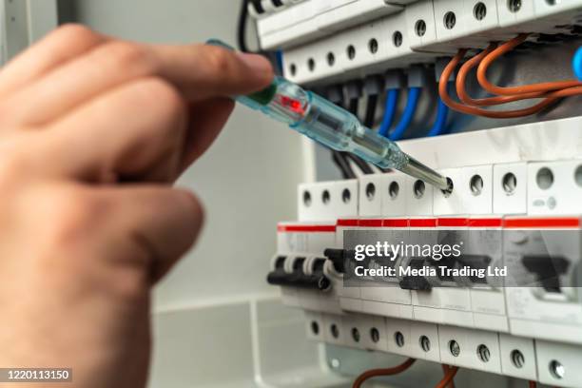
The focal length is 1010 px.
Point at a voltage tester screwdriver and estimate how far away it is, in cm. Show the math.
Pixel: (333, 127)
Edges: (207, 42), (449, 186)
Size in the image = √((449 - 207)² + (186 - 42)²) = 282 px
Real size ≈ 10.5 cm
Depth = focal length · real size / size in the image = 1010 · 10.5 / 282 = 37.6 cm
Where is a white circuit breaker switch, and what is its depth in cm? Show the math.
Pixel: (484, 260)
Edges: (482, 215), (491, 329)
Size in the image = √((491 - 482)² + (329 - 215)²) = 114 px
Real size ≈ 4.4 cm
Depth = focal length · real size / size in the image = 1010 · 4.4 / 114 = 39.0 cm
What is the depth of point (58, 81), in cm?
30.7
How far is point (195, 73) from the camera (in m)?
0.325
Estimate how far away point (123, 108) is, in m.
0.299
